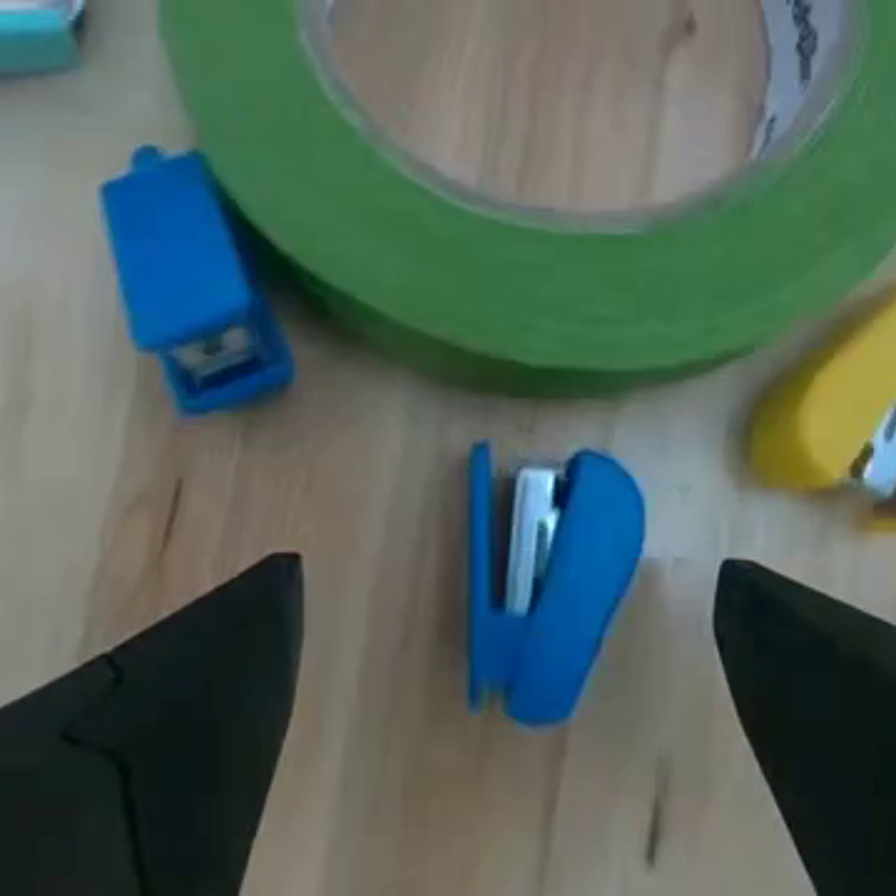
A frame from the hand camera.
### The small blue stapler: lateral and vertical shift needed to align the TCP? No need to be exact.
Left: 0.04 m / up: 0.04 m.

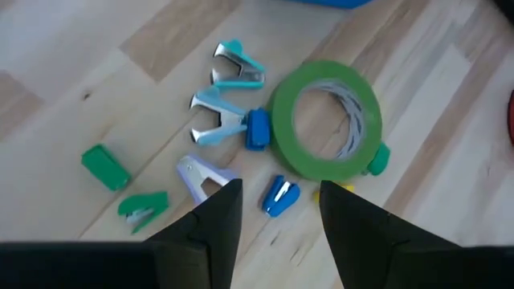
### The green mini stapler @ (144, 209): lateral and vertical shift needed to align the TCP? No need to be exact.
Left: 0.10 m / down: 0.07 m.

